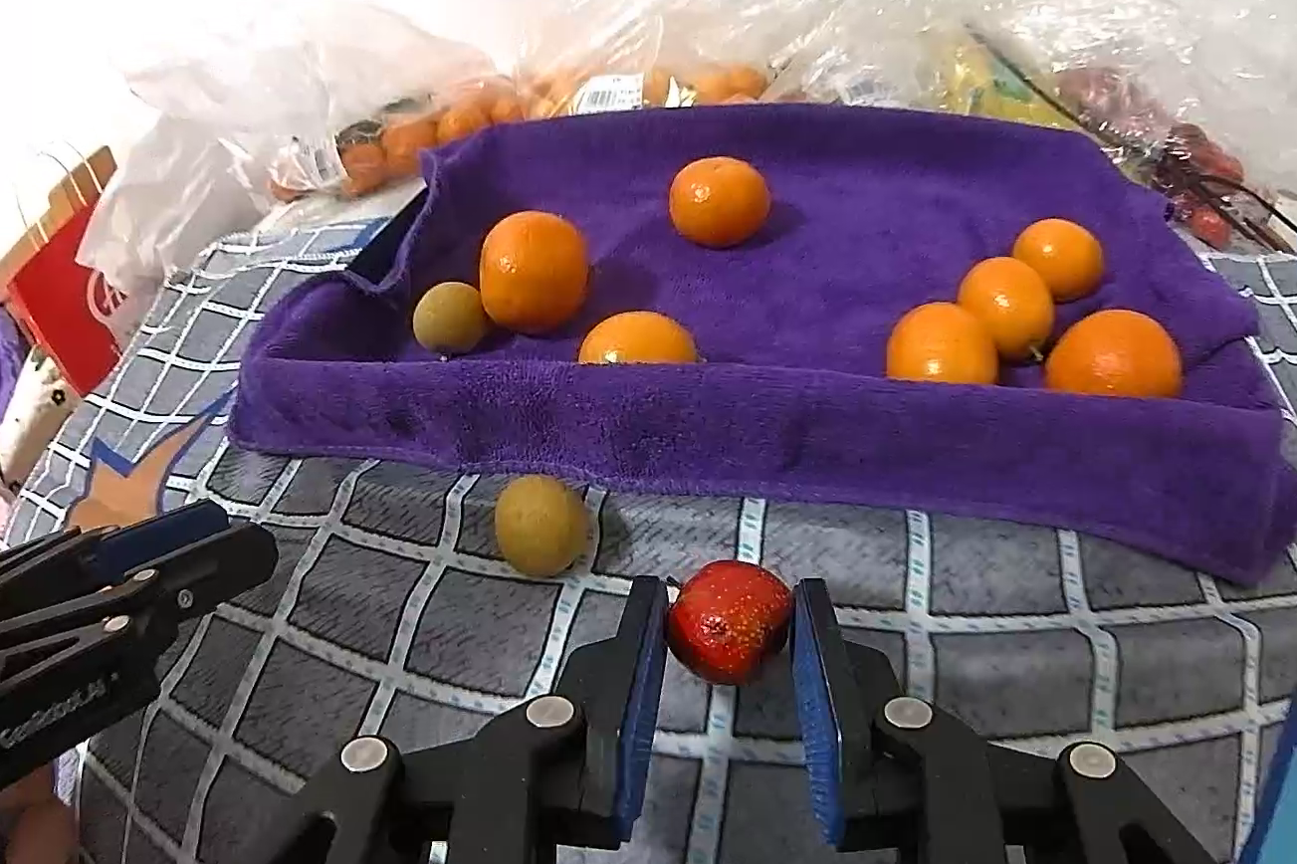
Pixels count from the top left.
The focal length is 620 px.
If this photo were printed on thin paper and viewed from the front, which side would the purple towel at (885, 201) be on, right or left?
right

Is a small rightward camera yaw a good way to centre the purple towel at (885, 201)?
yes

